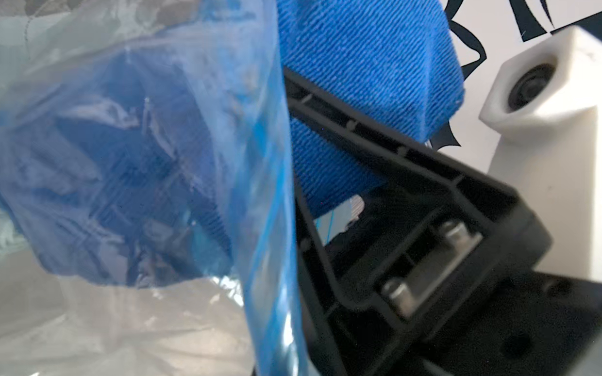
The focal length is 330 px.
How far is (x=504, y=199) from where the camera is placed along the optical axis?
3.36 inches

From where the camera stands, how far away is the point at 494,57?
465 mm

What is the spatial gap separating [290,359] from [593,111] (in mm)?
111

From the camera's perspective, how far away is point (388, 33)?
0.357 ft

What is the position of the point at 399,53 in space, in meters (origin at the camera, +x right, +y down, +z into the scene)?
(0.032, -0.041, 0.110)

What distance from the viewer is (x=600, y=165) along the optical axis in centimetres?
10.1

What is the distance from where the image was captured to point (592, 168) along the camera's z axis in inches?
3.99

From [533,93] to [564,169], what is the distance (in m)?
0.026

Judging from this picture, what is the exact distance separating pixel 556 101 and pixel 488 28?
419 millimetres

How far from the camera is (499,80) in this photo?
13.2 centimetres

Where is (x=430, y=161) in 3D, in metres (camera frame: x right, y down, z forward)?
(0.032, -0.006, 0.085)

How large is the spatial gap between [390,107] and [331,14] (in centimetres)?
3.3

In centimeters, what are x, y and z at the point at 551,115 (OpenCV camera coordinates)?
(7.8, -2.1, 10.9)

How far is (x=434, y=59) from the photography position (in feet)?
0.390

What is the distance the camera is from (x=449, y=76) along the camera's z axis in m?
0.123

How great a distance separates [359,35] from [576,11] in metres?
0.418

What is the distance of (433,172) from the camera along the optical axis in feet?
0.281
